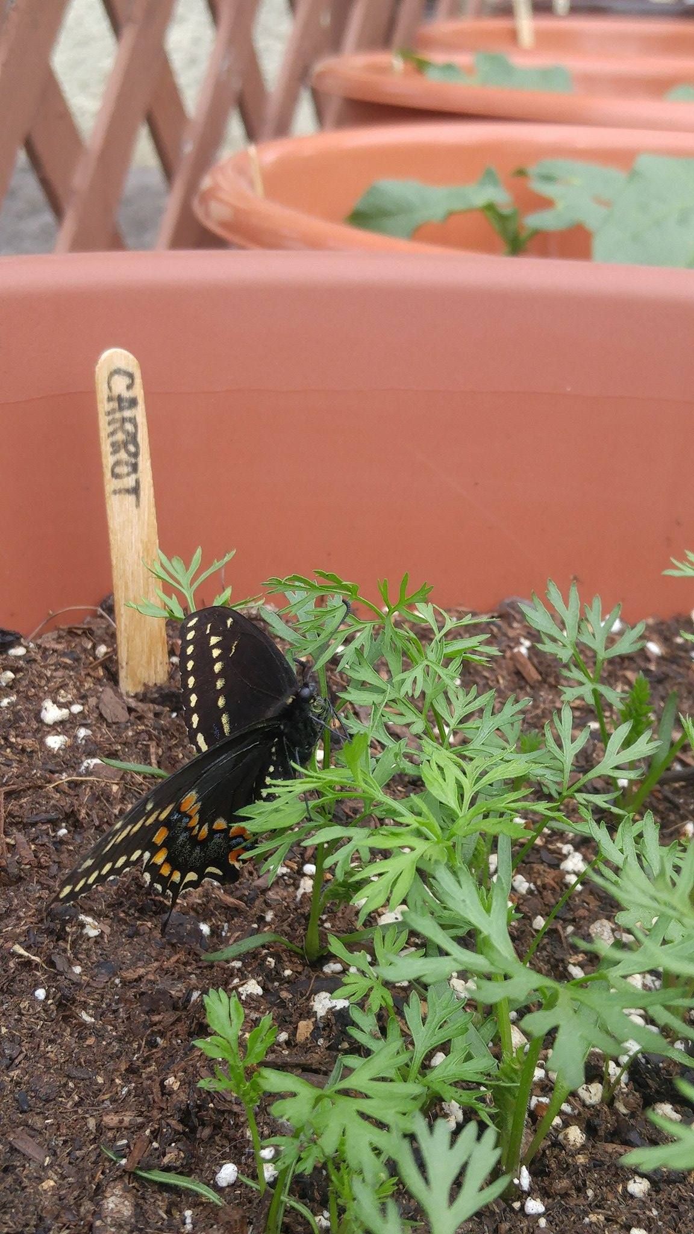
Prompt: Depth difference? the small green leaf in background at (x=494, y=73) vs. the wooden plant marker at (x=129, y=517). Give it in meters.
Response: 0.396 metres

Prompt: Along the camera's depth axis, how much farther is the spot at (x=343, y=187) than the black swallowtail butterfly at (x=225, y=765)? Give it in meters.
Response: 0.285 metres

Prompt: Give an estimate of the distance between the spot at (x=12, y=425) and the black swallowtail butterfly at (x=225, y=765). Give it in meters.
Response: 0.124 metres

